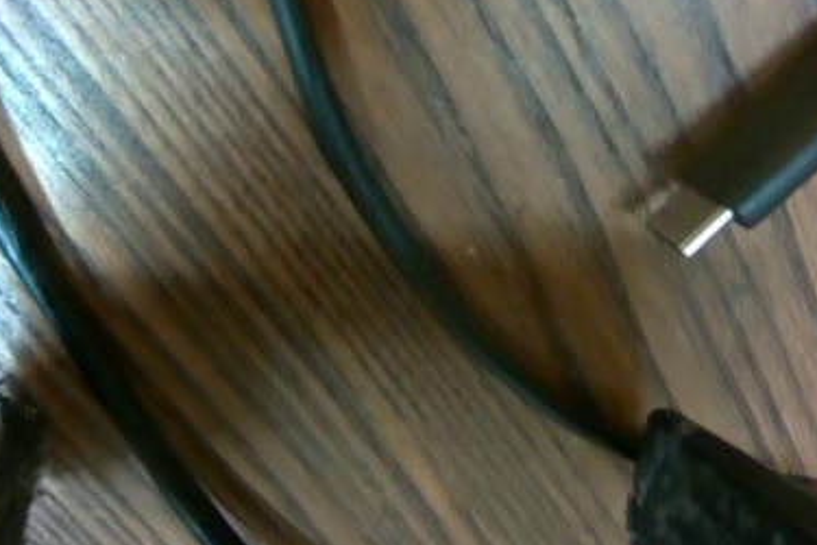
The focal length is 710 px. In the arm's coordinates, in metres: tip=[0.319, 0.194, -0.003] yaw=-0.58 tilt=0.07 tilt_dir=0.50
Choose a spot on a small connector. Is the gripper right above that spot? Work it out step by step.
Small connector: pixel (687, 219)
Spot straight below the gripper: (342, 420)
Gap right in the picture ≈ 0.041 m
Gap up in the picture ≈ 0.032 m
Picture right, in the arm's axes = (cos(yaw), sin(yaw)) = (cos(-0.58), sin(-0.58)) = (0.836, -0.548)
Picture up, in the arm's axes = (-sin(yaw), cos(yaw)) = (0.548, 0.836)
Move = gap right * picture right + gap up * picture up = 0.041 * (0.836, -0.548) + 0.032 * (0.548, 0.836) = (0.052, 0.004) m
Goal = tip + move = (0.319, 0.194) + (0.052, 0.004) = (0.371, 0.198) m
Distance to move = sqrt(0.052^2 + 0.004^2) = 0.052 m
Lined up (within 0.02 m)? 0.052 >= 0.02, so no
